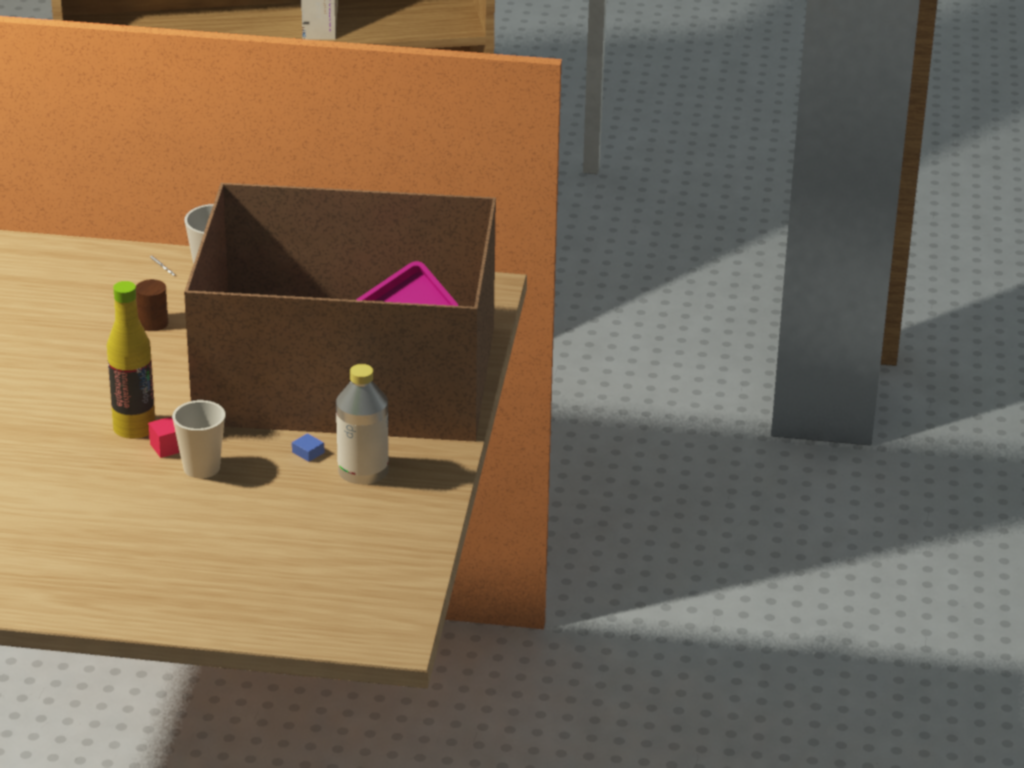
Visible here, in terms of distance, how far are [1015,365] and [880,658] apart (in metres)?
1.028

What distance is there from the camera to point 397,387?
3.833m

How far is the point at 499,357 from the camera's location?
405.2 centimetres

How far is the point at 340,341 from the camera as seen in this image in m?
3.798

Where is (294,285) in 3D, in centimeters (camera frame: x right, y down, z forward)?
(-32.2, -14.6, 410.6)

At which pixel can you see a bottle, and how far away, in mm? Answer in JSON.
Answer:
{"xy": [362, 429], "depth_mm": 3734}

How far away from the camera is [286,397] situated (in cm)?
385.8

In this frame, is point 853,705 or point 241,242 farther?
point 853,705

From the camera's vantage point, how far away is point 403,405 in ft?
12.629

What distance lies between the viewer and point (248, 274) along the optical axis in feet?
13.456

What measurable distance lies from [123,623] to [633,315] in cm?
250.9

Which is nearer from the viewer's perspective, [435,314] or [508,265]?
[435,314]

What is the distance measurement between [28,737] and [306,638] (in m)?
1.381

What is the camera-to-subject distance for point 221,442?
3779 millimetres

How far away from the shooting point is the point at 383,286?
13.104ft

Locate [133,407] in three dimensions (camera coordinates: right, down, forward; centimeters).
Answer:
(-52.3, 3.2, 383.7)

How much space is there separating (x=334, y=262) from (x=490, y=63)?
1.644 ft

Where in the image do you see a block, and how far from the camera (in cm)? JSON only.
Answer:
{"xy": [308, 447], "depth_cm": 382.5}

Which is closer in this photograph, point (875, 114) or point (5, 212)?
point (5, 212)
